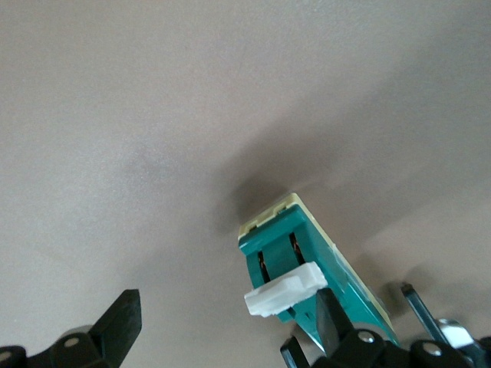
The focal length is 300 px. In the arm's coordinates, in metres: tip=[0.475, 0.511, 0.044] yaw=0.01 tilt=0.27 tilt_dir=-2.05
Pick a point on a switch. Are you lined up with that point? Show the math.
Switch: at (322, 261)
Going straight down, the gripper lands at: (239, 247)
Error right in the image ≈ 0.050 m
Error up in the image ≈ 0.023 m (as if seen from straight overhead; perspective puts the point's pixel below the landing spot)
Image right, in the arm's axes = (cos(yaw), sin(yaw)) = (cos(0.01), sin(0.01)) = (1.000, 0.010)
Image up, in the arm's axes = (-sin(yaw), cos(yaw)) = (-0.010, 1.000)
Move = error right × image right + error up × image up = 0.050 × (1.000, 0.010) + 0.023 × (-0.010, 1.000) = (0.050, 0.024) m
New position = tip + move = (0.475, 0.511) + (0.050, 0.024) = (0.525, 0.535) m
Distance to move = √(0.050² + 0.024²) = 0.055 m
Lined up (within 0.02 m)? 0.055 ≥ 0.02, so no
